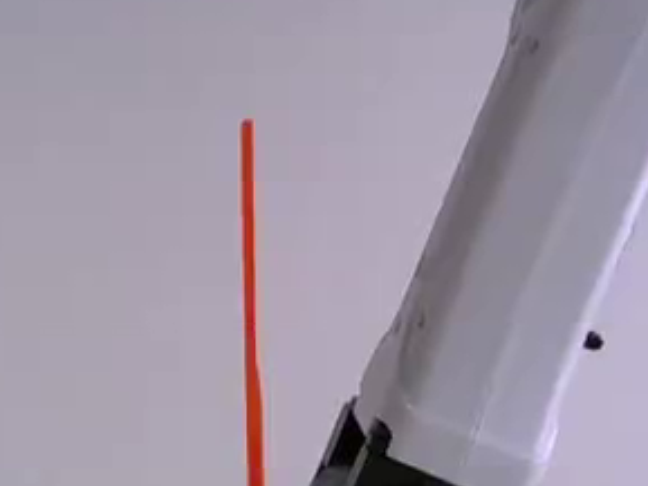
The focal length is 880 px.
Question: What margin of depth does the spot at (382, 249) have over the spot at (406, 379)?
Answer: 0.555 m

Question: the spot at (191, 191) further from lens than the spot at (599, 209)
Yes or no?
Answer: yes

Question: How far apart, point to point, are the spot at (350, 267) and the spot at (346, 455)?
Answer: 0.521 m

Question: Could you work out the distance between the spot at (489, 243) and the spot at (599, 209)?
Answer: 0.034 m

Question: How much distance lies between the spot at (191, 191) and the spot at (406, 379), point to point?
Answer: 0.552 m

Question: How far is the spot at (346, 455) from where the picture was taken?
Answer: 0.316 m

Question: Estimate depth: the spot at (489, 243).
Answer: 0.272 m

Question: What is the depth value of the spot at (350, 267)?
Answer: 0.834 m

